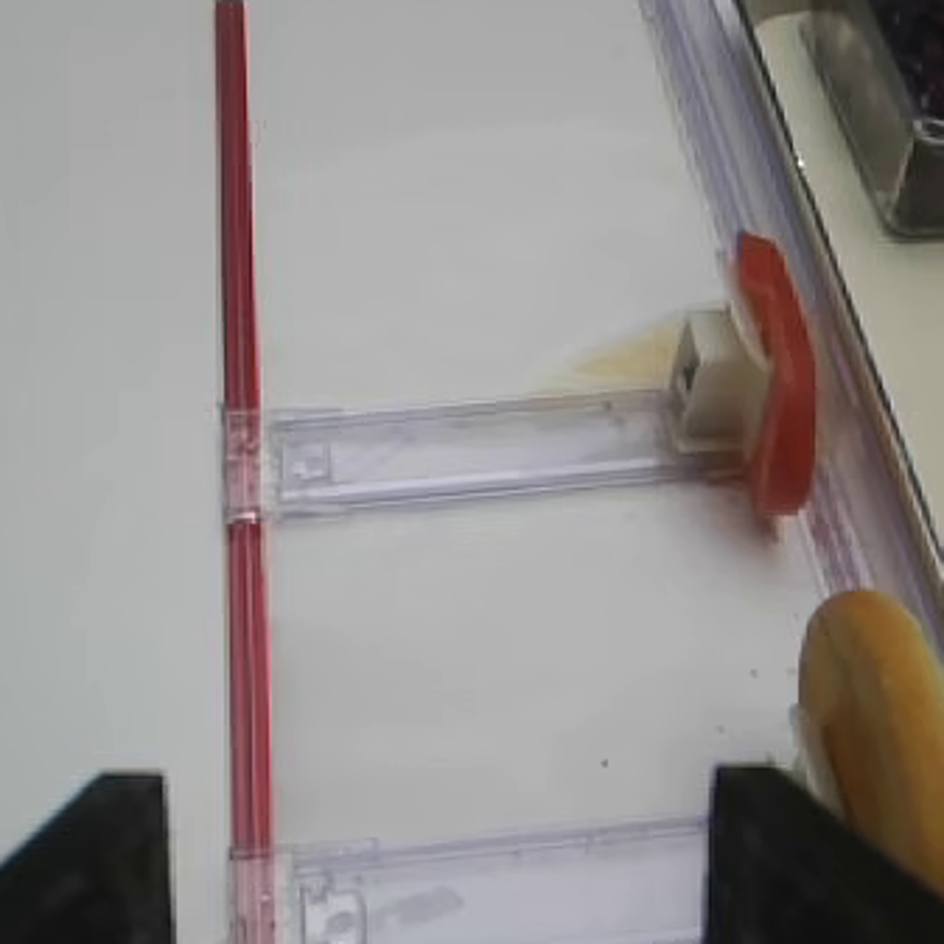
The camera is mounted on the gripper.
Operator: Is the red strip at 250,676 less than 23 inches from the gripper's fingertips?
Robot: yes
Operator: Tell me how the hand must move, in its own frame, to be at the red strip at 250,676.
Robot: 1.9 inches to the left; 3.8 inches down; 9.1 inches forward
